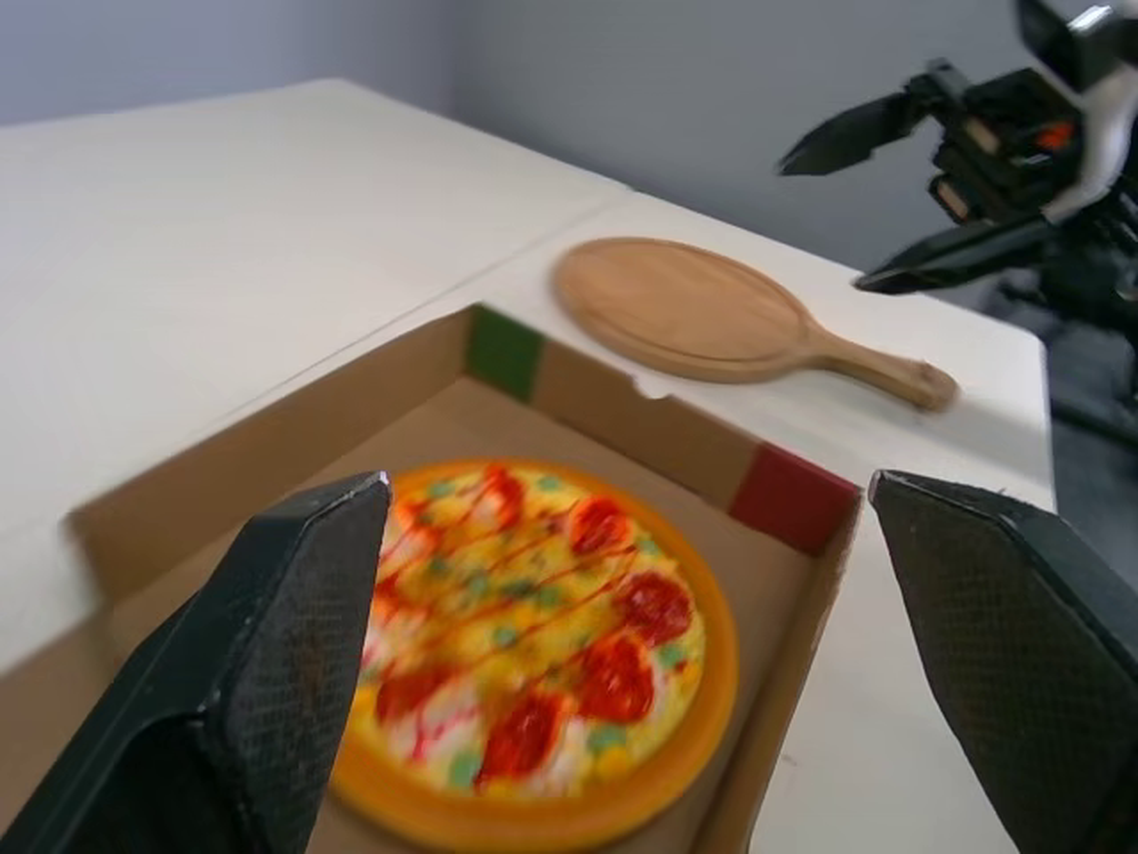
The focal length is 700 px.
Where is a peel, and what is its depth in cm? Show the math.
Position in the image: (696, 314)
Edge pixels: (552, 273), (959, 389)
Apparent size = √((959 − 552)² + (389 − 273)²) = 423 px
Physical size ≈ 28.9 cm
Distance = focal length × physical size ÷ apparent size = 700 × 28.9 ÷ 423 = 47.8 cm
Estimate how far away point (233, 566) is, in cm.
7.0
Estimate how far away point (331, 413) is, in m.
0.296
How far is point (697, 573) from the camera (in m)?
0.279
